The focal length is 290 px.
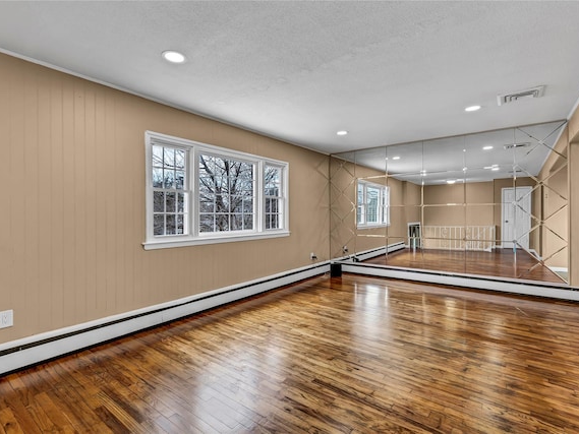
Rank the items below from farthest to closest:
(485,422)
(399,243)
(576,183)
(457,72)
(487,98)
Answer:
1. (399,243)
2. (576,183)
3. (487,98)
4. (457,72)
5. (485,422)

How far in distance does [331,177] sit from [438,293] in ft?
10.3

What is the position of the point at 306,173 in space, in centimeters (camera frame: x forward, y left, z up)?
(591, -34, 88)

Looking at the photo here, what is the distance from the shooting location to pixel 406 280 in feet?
18.5

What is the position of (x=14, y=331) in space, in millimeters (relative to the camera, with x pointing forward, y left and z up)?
(2360, 2247, -939)

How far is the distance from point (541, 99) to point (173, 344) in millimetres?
4892

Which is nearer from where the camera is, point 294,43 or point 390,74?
point 294,43

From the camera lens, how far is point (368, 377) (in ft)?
7.49

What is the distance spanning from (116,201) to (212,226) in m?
1.34

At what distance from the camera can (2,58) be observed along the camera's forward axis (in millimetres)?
2314

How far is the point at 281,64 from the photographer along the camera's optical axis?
262 centimetres

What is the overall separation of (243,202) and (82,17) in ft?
9.80

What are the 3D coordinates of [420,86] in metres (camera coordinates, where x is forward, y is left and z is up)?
(3.11, -1.37, 1.36)

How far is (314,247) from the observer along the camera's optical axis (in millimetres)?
6094

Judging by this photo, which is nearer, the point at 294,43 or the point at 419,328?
the point at 294,43

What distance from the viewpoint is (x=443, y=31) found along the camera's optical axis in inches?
85.1

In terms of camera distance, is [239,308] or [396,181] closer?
[239,308]

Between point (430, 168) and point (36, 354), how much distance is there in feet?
22.8

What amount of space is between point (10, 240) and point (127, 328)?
135 cm

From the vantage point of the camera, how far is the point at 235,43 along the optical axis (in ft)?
7.48

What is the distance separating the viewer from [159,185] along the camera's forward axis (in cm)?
344

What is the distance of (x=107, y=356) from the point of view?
103 inches

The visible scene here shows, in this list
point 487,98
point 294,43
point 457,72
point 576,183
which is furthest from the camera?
point 576,183
